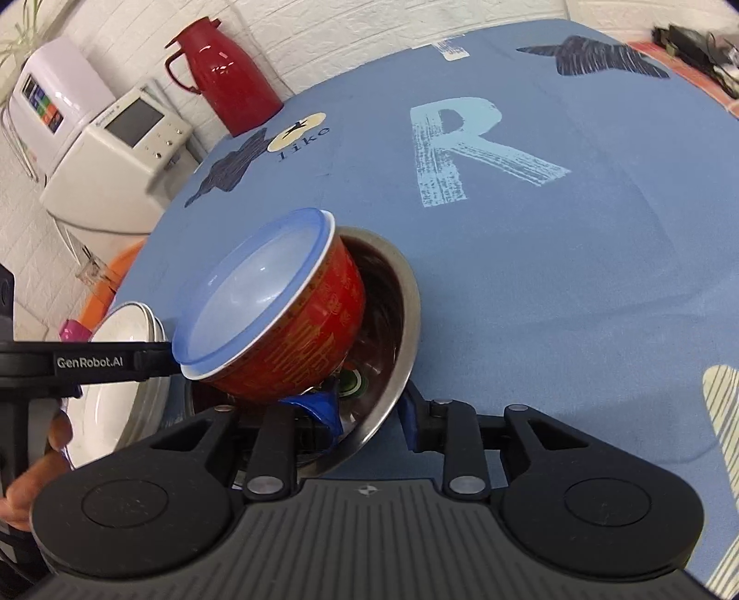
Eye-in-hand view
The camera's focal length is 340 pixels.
the blue-clothed counter at 578,286 z distance from camera	16.1 centimetres
the red thermos jug at 221,69 z-depth	54.4 centimetres
point-to-point distance the white appliance at 115,152–the red thermos jug at 221,69	29.4 centimetres
camera-to-red bowl at 318,337 distance	10.9 centimetres
closer: the spot at pixel 324,513 or the white appliance at 115,152	the spot at pixel 324,513
Euclidean distance the red bowl at 318,337 to the blue-clothed counter at 578,286	14.0 centimetres
